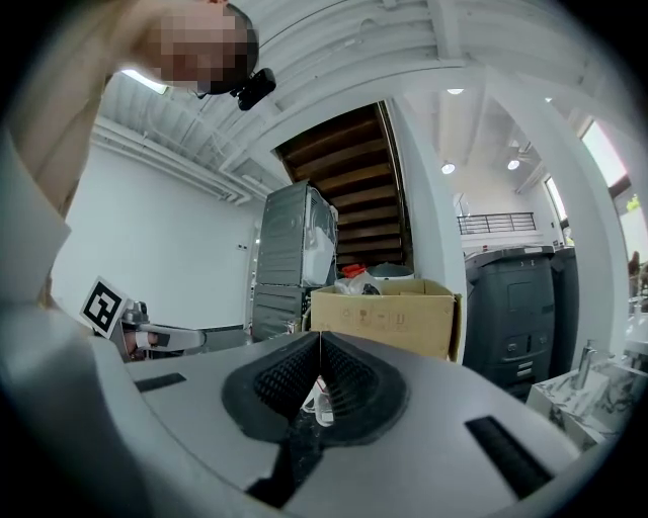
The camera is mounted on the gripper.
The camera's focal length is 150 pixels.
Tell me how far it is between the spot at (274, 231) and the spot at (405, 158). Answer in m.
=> 1.52 m
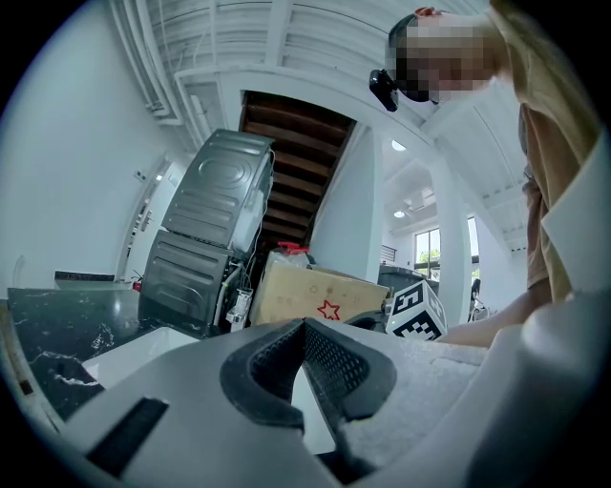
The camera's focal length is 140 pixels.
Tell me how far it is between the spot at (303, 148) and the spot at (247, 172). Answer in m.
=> 1.07 m
